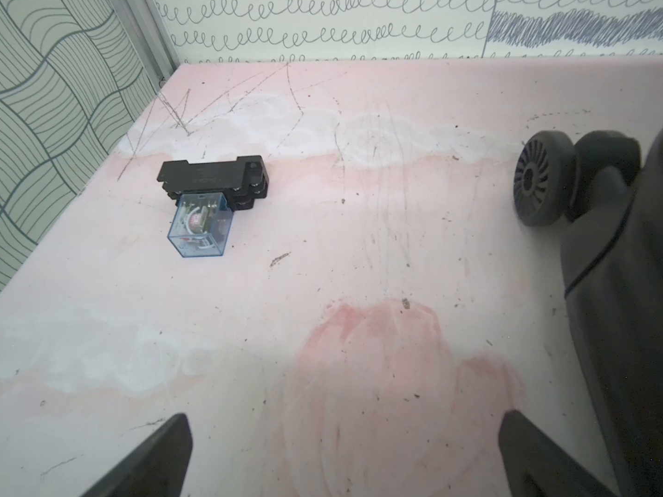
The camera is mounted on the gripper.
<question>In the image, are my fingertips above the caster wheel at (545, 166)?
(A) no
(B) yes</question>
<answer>A</answer>
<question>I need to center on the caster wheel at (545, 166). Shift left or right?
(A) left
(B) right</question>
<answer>B</answer>
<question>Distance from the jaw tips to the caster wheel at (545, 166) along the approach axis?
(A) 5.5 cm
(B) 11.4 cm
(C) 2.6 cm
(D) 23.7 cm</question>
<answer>B</answer>
